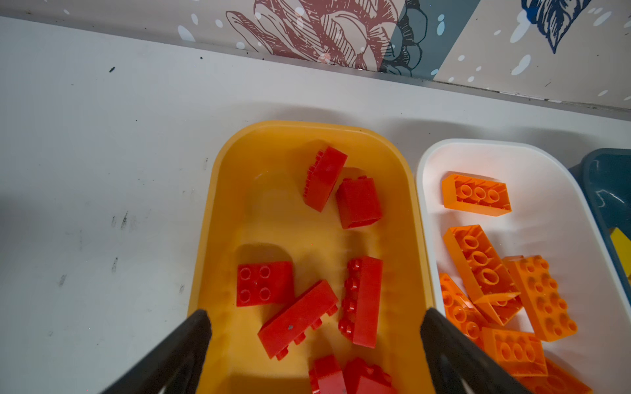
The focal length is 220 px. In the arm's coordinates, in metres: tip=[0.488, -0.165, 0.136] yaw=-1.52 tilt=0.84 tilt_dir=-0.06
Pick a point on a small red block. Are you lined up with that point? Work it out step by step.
Small red block: at (264, 281)
Where the gripper would land if lowered straight down: (297, 303)
Error right in the picture ≈ -0.027 m
Error up in the picture ≈ 0.016 m
Picture right, in the arm's axes = (cos(yaw), sin(yaw)) = (cos(-1.52), sin(-1.52)) = (0.051, -0.999)
Picture up, in the arm's axes = (-sin(yaw), cos(yaw)) = (0.999, 0.051)
Move = error right × picture right + error up × picture up = -0.027 × (0.051, -0.999) + 0.016 × (0.999, 0.051) = (0.015, 0.028) m
New position = tip + move = (0.488, -0.165) + (0.015, 0.028) = (0.503, -0.137) m
Distance to move = √(0.015² + 0.028²) = 0.032 m
Lined up (within 0.02 m)? 0.032 ≥ 0.02, so no
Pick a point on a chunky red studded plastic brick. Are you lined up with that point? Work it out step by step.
Chunky red studded plastic brick: at (283, 329)
Where the gripper would land if lowered straight down: (297, 303)
Error right in the picture ≈ -0.010 m
Error up in the picture ≈ -0.016 m
Picture right, in the arm's axes = (cos(yaw), sin(yaw)) = (cos(-1.52), sin(-1.52)) = (0.051, -0.999)
Picture up, in the arm's axes = (-sin(yaw), cos(yaw)) = (0.999, 0.051)
Move = error right × picture right + error up × picture up = -0.010 × (0.051, -0.999) + (-0.016) × (0.999, 0.051) = (-0.016, 0.009) m
New position = tip + move = (0.488, -0.165) + (-0.016, 0.009) = (0.472, -0.156) m
Distance to move = √((-0.016)² + 0.009²) = 0.018 m
Lined up (within 0.02 m)? 0.018 < 0.02, so yes
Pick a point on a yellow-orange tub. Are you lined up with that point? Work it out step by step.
Yellow-orange tub: at (259, 226)
Where the gripper would land if lowered straight down: (297, 303)
Error right in the picture ≈ -0.037 m
Error up in the picture ≈ 0.064 m
Picture right, in the arm's axes = (cos(yaw), sin(yaw)) = (cos(-1.52), sin(-1.52)) = (0.051, -0.999)
Picture up, in the arm's axes = (-sin(yaw), cos(yaw)) = (0.999, 0.051)
Move = error right × picture right + error up × picture up = -0.037 × (0.051, -0.999) + 0.064 × (0.999, 0.051) = (0.062, 0.040) m
New position = tip + move = (0.488, -0.165) + (0.062, 0.040) = (0.550, -0.125) m
Distance to move = √(0.062² + 0.040²) = 0.074 m
Lined up (within 0.02 m)? 0.074 ≥ 0.02, so no
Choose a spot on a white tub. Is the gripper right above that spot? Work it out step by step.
White tub: at (549, 226)
Where the gripper would land if lowered straight down: (297, 303)
Error right in the picture ≈ 0.252 m
Error up in the picture ≈ 0.063 m
Picture right, in the arm's axes = (cos(yaw), sin(yaw)) = (cos(-1.52), sin(-1.52)) = (0.051, -0.999)
Picture up, in the arm's axes = (-sin(yaw), cos(yaw)) = (0.999, 0.051)
Move = error right × picture right + error up × picture up = 0.252 × (0.051, -0.999) + 0.063 × (0.999, 0.051) = (0.076, -0.249) m
New position = tip + move = (0.488, -0.165) + (0.076, -0.249) = (0.564, -0.414) m
Distance to move = √(0.076² + (-0.249)²) = 0.260 m
Lined up (within 0.02 m)? 0.260 ≥ 0.02, so no
